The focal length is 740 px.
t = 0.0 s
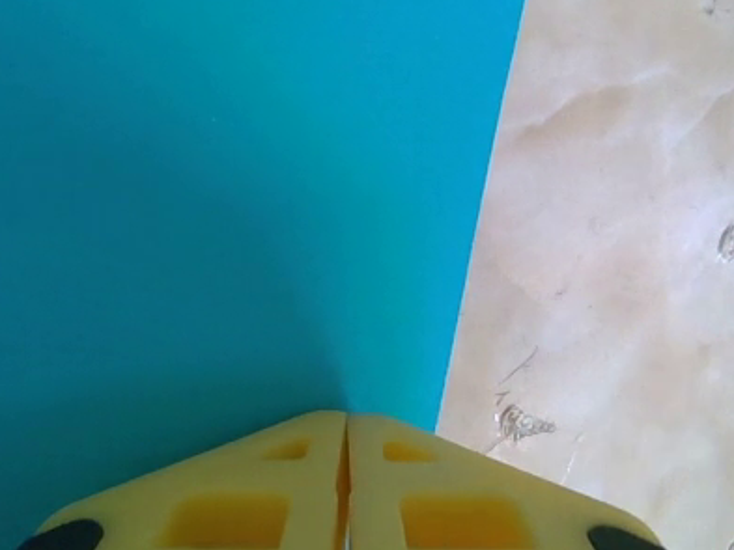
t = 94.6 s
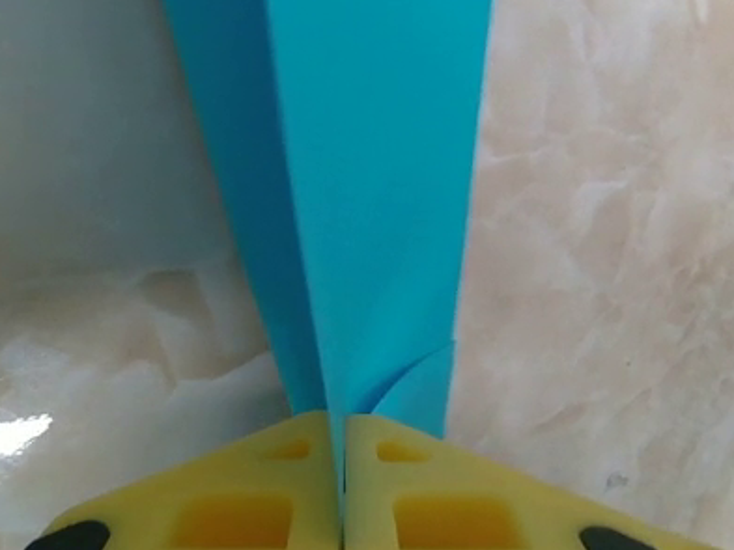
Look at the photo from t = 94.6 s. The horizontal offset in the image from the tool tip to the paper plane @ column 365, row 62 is 0.3 cm right.
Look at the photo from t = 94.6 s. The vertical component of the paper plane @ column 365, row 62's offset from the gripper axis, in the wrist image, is 3.4 cm up.
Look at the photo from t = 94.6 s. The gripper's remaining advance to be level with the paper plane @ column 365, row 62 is 5.5 cm.
